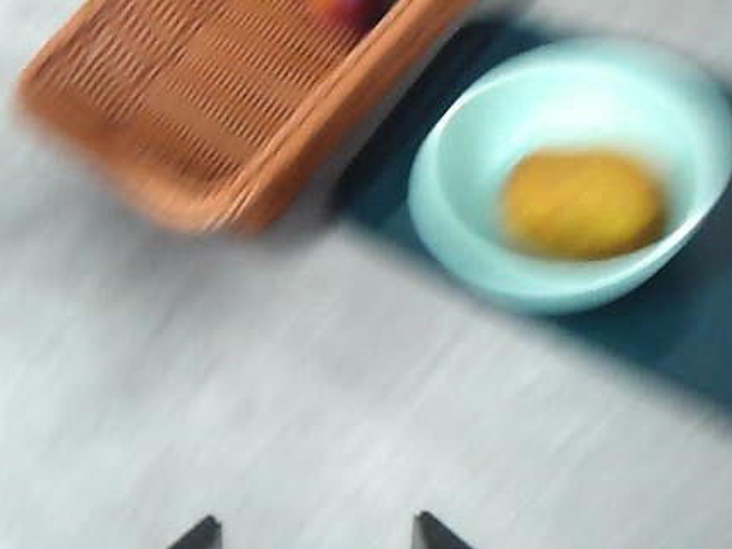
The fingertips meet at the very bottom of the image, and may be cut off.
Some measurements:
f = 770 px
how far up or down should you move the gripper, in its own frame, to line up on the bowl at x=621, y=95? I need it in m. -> For the arm to point straight at the bowl at x=621, y=95, its up/down shift in gripper coordinates is 0.054 m up.
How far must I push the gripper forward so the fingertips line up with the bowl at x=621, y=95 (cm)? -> 26.6 cm forward.
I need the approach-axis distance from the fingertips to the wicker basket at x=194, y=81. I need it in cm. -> 40.7 cm in the pointing direction.
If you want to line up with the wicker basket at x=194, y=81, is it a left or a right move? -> It's left for the wicker basket at x=194, y=81.
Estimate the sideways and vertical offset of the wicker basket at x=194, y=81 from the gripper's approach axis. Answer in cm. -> The gripper should go 7.4 cm left and 5.6 cm up.
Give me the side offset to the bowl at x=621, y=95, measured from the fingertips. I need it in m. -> Best guess: 0.139 m right.
